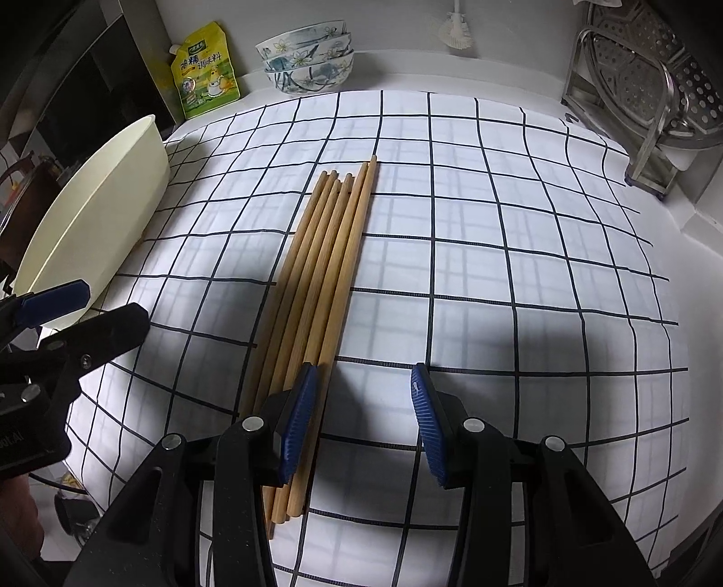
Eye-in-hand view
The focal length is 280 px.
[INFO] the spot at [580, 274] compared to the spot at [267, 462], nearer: The spot at [267, 462].
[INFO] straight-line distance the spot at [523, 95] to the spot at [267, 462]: 49 cm.
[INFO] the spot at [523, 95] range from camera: 27 cm.
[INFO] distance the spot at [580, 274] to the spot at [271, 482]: 20 cm.
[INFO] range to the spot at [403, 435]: 12 cm.
